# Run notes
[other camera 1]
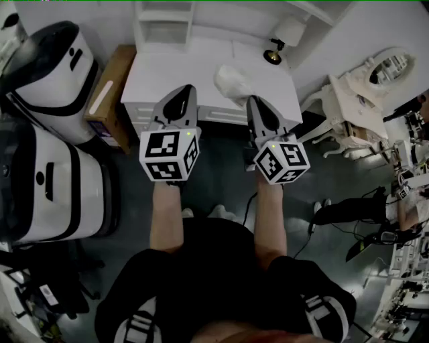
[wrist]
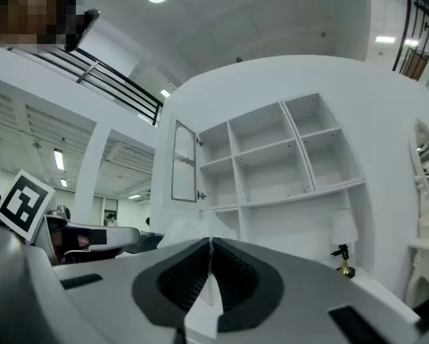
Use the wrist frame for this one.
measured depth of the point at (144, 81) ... 11 ft.
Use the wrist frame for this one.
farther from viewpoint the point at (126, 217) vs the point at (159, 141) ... The point at (126, 217).
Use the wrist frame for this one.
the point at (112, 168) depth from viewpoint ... 9 ft.
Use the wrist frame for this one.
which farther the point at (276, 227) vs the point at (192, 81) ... The point at (192, 81).
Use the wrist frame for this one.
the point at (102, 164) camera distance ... 8 ft.
